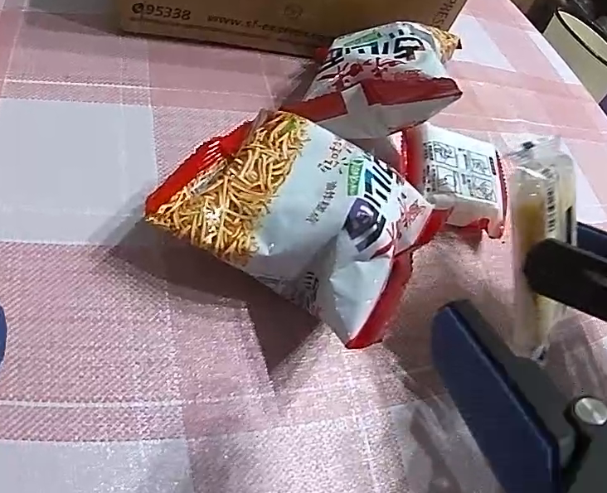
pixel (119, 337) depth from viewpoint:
20.0 cm
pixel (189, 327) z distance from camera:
21.5 cm
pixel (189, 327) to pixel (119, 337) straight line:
3.0 cm
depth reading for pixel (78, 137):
24.3 cm
